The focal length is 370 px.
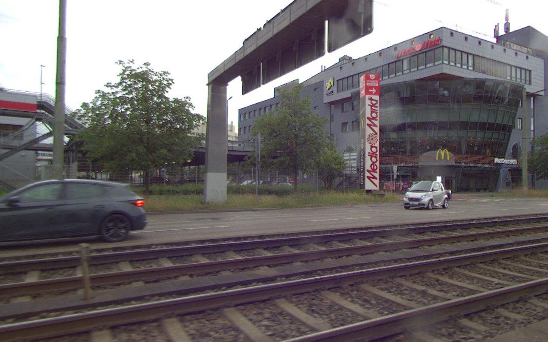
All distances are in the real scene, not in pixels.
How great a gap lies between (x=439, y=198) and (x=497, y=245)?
13862 mm

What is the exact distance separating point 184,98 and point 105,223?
15804mm

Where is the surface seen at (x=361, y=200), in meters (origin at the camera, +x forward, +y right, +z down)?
(24.73, 5.88, 1.88)

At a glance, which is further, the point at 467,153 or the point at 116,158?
the point at 467,153

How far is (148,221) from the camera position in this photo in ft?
30.5

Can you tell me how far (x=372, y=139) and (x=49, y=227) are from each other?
82.3 ft

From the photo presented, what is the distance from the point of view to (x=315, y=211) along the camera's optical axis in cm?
1584

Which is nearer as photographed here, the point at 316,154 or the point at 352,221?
the point at 352,221

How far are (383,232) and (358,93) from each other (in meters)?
22.5

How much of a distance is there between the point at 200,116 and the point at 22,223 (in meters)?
15.8

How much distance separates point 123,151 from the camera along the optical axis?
2138 centimetres

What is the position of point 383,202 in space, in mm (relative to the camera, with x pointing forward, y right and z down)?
(23232, 6930, 1915)

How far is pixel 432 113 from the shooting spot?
52.7 m

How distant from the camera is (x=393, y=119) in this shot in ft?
180

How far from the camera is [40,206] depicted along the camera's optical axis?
315 inches

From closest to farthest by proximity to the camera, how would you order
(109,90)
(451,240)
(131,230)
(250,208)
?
1. (451,240)
2. (131,230)
3. (250,208)
4. (109,90)

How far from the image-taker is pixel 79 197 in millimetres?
8367

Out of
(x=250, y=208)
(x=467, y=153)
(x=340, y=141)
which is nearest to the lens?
(x=250, y=208)

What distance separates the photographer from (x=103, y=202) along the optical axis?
8.63 m

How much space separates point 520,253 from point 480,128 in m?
52.3

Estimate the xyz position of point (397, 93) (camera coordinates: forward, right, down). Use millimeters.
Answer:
(53759, 18012, -10852)

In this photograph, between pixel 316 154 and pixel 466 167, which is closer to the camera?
pixel 316 154

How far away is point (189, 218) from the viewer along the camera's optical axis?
521 inches
